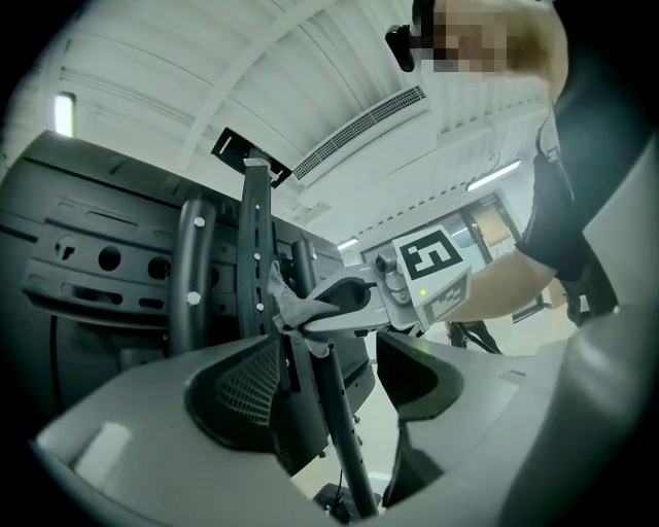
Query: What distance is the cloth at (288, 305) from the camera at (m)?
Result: 0.16 m
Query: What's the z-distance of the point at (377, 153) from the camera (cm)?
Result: 132 cm
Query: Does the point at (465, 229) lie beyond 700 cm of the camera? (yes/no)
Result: no
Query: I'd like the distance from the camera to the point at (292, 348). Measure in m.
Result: 0.31 m
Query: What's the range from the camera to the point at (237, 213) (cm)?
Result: 39 cm
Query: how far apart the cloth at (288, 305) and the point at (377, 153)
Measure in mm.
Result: 1669 mm
